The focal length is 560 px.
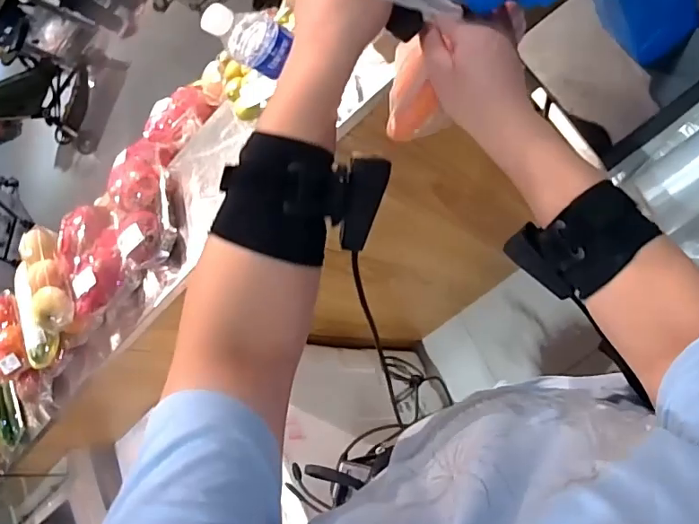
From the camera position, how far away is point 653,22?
463mm

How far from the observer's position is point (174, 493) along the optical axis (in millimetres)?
255

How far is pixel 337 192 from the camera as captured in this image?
1.294 ft

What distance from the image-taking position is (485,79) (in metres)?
0.391

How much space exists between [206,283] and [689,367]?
321mm

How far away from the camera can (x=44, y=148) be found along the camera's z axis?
13.607ft

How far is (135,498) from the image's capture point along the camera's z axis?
0.257 m

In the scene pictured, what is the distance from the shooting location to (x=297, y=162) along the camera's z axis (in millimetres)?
356

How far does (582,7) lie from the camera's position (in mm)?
568

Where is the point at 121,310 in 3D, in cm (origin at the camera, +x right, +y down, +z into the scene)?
(-41.6, 9.2, 94.6)

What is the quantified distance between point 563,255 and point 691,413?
162 mm

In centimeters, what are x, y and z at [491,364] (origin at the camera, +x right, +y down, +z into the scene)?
(39.9, 29.6, 152.3)

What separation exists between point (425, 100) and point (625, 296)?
0.221 metres

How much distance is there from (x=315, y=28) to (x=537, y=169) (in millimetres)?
192

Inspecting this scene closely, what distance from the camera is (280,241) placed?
0.362 m

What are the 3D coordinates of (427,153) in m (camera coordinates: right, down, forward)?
(0.122, -0.169, 0.851)

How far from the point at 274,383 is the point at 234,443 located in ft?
0.236
